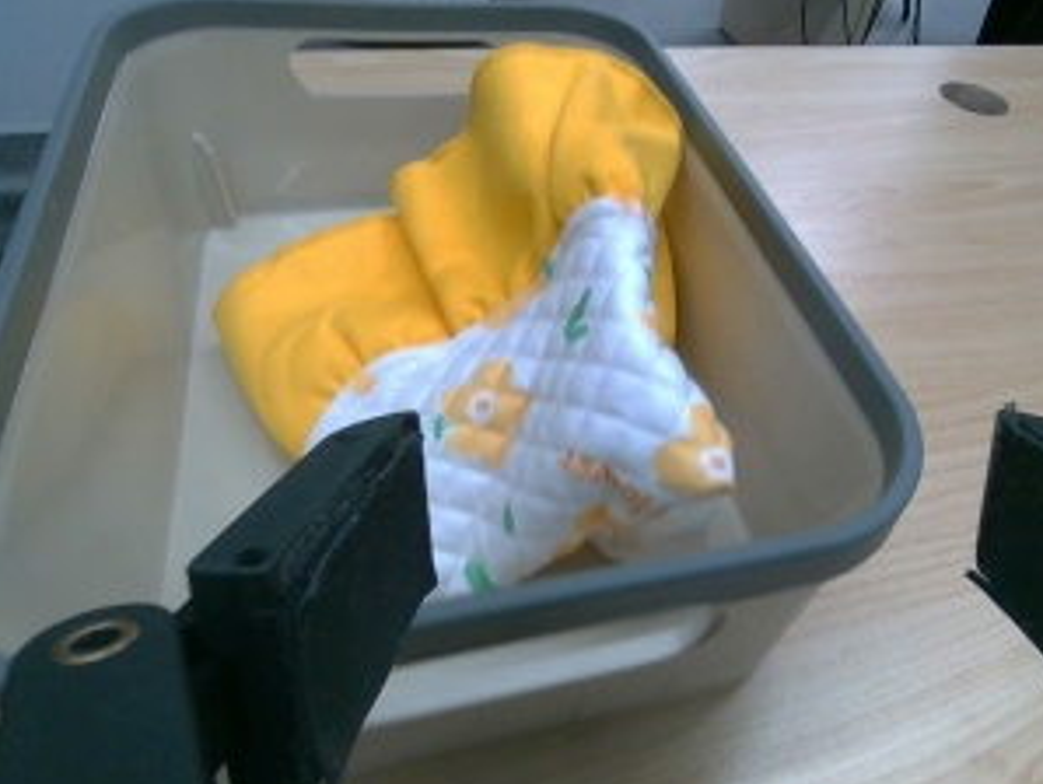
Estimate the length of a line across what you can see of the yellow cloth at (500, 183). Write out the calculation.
Actual size ≈ 16.3 cm
Edges: (232, 363), (648, 85)
Size in the image = √((648 - 232)² + (363 - 85)²) = 500 px
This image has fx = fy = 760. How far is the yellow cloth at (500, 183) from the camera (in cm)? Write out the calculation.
Distance = focal length · actual size / size in the image = 760 · 16.3 / 500 = 24.8 cm
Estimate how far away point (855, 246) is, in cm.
37.8
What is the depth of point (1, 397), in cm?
15.3
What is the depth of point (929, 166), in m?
0.446
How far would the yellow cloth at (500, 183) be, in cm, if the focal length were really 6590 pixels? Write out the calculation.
Distance = focal length · actual size / size in the image = 6590 · 16.3 / 500 = 214.8 cm
